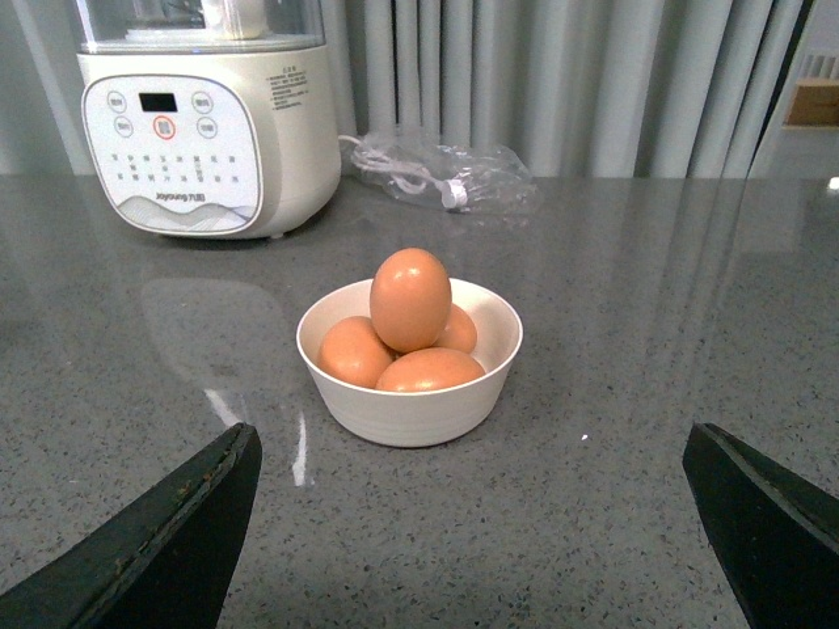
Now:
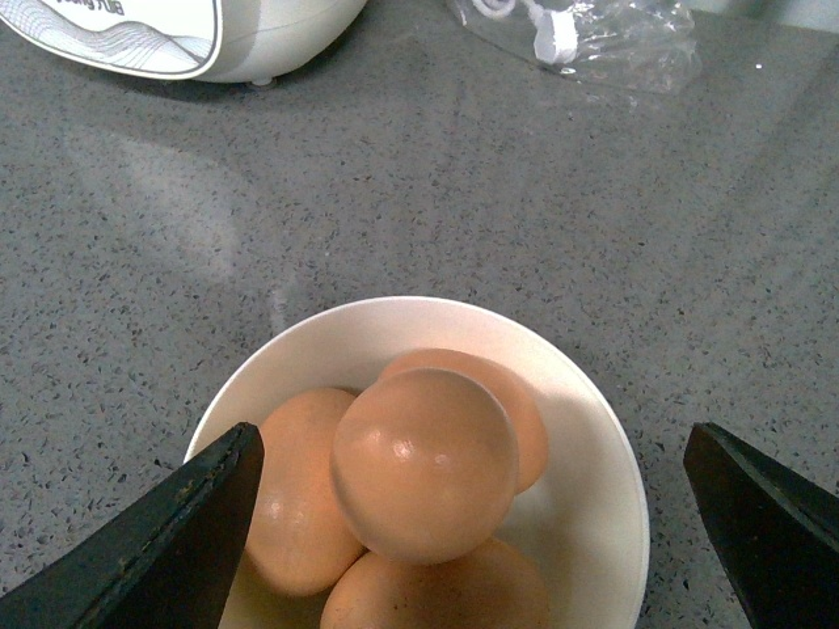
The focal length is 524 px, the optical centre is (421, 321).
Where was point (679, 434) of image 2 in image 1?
[556, 342]
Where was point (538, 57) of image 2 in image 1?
[445, 206]
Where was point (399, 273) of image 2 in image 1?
hidden
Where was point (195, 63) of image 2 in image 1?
[244, 221]
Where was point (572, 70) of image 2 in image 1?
[467, 208]
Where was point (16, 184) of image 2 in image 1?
[137, 296]
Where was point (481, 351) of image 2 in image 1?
hidden
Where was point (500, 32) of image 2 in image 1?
[419, 198]
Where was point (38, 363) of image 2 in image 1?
[179, 362]
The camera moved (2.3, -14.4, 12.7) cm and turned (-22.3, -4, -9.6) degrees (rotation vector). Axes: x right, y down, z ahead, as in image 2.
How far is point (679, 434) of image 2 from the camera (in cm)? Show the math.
Same point in image 1: (556, 342)
Lens distortion: small
Without the rotation = (556, 342) rotated by (22.3, 4, 9.6) degrees = (617, 158)
Shift in y = 158 - 434 = -276 px
Pixels from centre = 158 - 321 = -163 px
Depth = (focal length × move down - pixels from centre × move ahead) / shift = (524 × (-14.4) - (-163) × 12.7) / (-276) = (-7545.6 - (-2070.1)) / (-276) = -5475.5 / (-276) = 19.8 cm
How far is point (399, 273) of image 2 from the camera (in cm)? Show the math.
Same point in image 1: hidden, so can't triangulate
Estimated depth ≈ 23.8 cm
